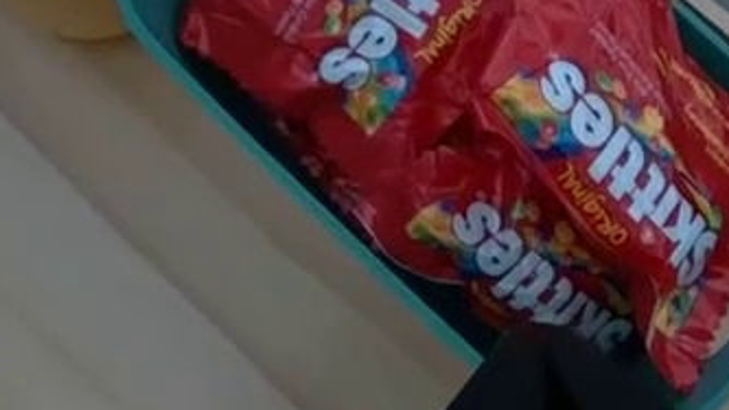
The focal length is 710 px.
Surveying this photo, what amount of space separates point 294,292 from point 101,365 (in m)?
0.051

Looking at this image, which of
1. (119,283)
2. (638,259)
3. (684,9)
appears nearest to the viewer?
(638,259)

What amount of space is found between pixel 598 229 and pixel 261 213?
0.096m

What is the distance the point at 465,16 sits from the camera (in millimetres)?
152

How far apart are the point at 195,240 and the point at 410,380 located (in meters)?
0.068

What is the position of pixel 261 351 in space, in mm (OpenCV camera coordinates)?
(-26, 38, 186)

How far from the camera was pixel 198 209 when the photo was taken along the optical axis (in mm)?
198

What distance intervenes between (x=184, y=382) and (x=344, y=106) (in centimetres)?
8.3

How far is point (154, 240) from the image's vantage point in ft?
0.642

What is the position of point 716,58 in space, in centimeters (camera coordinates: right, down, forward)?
(8.7, -3.6, 16.8)

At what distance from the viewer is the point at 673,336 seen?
136mm

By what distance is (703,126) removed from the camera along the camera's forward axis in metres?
0.152

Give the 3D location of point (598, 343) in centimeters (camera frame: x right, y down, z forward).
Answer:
(5.2, 3.1, 15.2)

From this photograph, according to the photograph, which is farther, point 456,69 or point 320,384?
point 320,384

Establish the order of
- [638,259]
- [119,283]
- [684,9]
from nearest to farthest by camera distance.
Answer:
1. [638,259]
2. [684,9]
3. [119,283]

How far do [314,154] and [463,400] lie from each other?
0.320 ft

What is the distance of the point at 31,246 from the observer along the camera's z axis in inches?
7.73

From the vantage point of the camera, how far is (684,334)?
13.7 cm

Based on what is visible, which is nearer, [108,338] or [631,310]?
[631,310]

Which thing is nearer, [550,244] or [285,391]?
[550,244]

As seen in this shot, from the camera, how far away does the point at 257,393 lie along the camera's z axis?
184 millimetres

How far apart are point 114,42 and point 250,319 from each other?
3.48 inches

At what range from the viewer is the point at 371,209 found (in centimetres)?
15.5
